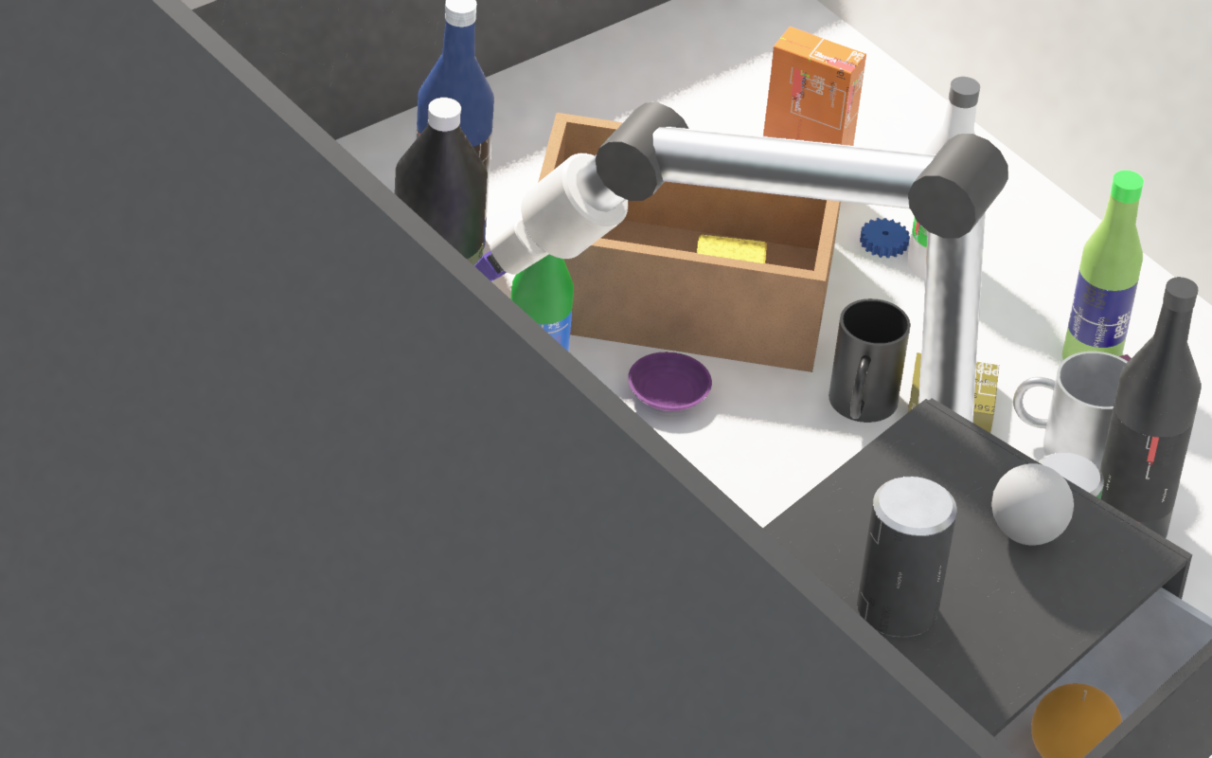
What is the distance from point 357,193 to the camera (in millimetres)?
3016

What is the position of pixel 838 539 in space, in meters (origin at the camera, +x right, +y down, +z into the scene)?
(0.191, 0.132, 3.096)

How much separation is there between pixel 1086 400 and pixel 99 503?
3.198ft

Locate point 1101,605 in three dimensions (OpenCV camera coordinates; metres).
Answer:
(0.402, 0.184, 3.059)

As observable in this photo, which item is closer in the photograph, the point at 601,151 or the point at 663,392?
the point at 601,151

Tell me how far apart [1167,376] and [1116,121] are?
1.637 feet

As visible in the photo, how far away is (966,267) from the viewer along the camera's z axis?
318.6cm

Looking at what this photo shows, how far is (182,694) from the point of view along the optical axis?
3.706 m

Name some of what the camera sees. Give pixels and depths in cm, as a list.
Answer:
- bowl (669, 381): 373.1 cm
- box (813, 89): 386.9 cm

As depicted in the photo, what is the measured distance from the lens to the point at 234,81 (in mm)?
3113

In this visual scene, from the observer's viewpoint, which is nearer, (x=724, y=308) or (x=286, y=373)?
(x=286, y=373)

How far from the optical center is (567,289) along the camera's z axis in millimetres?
3605

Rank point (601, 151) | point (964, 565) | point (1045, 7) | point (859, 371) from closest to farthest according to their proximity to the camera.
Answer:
point (964, 565)
point (601, 151)
point (859, 371)
point (1045, 7)

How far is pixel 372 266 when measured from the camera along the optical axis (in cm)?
304.2

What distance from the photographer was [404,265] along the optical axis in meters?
2.998

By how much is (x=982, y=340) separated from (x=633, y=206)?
0.388 meters

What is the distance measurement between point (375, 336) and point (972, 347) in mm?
532

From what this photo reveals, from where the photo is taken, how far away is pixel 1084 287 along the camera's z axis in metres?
3.723
